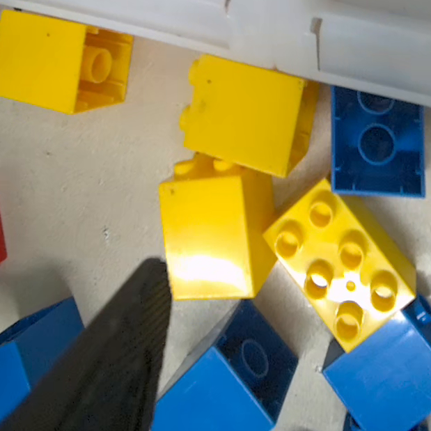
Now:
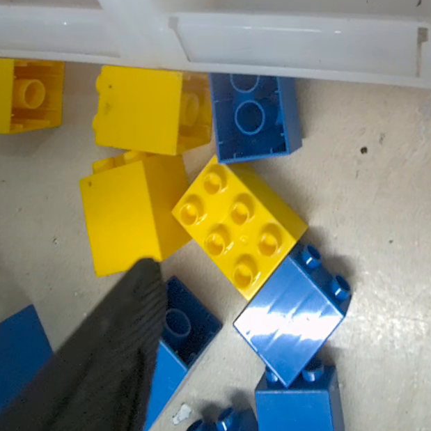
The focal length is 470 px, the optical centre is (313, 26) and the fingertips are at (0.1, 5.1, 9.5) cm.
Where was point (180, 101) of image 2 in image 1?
[297, 114]
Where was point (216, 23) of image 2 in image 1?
[372, 35]
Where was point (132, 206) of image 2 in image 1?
[222, 226]
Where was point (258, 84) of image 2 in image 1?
[393, 107]
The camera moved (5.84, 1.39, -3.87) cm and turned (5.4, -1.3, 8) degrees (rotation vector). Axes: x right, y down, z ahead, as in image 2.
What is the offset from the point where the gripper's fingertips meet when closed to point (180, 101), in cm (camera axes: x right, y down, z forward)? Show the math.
In image 1: (297, 114)
Lens distortion: small
Corrected for the turn = (297, 114) rotated by (-5.4, 1.3, -8) degrees = (323, 161)
Parallax in x = 323 - 180 = 143 px
Pixels from centre = 323 - 313 = 10 px
Depth = (focal length · move right - pixels from centre · move ahead) / parallax = (470 · 5.84 - 10 · (-3.87)) / 143 = (2744.8 - (-38.7)) / 143 = 2783.5 / 143 = 19.5 cm
Right of the camera ≈ -5.5 cm
Down from the camera ≈ 2.9 cm
Offset = (right, down, depth) - fingertips = (-5.5, 2.9, 19.5) - (0.1, 5.1, 9.5) = (-5.6, -2.2, 10.0) cm
If I closed now, would that point be between the fingertips? no
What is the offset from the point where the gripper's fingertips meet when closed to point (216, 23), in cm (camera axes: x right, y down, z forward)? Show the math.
In image 1: (372, 35)
Lens distortion: small
Corrected for the turn = (372, 35) rotated by (-5.4, 1.3, -8) degrees = (387, 70)
Parallax in x = 387 - 216 = 171 px
Pixels from centre = 387 - 313 = 74 px
Depth = (focal length · move right - pixels from centre · move ahead) / parallax = (470 · 5.84 - 74 · (-3.87)) / 171 = (2744.8 - (-286.38)) / 171 = 3031.18 / 171 = 17.7 cm
Right of the camera = (x - centre x) · depth / focal length = (216 - 313) · 17.7 / 470 = -3.7 cm
Down from the camera = (y - centre y) · depth / focal length = (23 - 26) · 17.7 / 470 = -0.1 cm
Offset = (right, down, depth) - fingertips = (-3.7, -0.1, 17.7) - (0.1, 5.1, 9.5) = (-3.8, -5.2, 8.2) cm
If I closed now, would that point be between the fingertips? no
